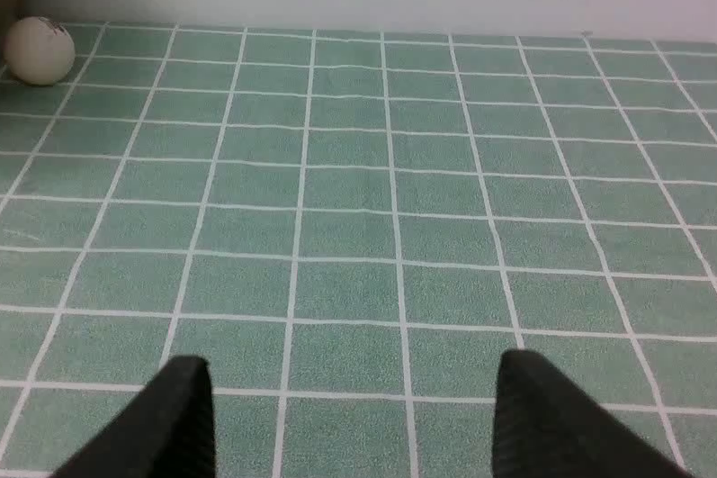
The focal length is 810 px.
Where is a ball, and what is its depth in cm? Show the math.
Position in the image: (38, 41)
Opposite edges: (4, 51), (74, 51)
Size in the image = 74 - 4 = 70 px
Actual size ≈ 3.9 cm
Distance from the camera = focal length · actual size / size in the image = 810 · 3.9 / 70 = 45.1 cm
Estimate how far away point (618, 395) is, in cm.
31.5
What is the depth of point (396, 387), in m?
0.313
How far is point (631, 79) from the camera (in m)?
0.536
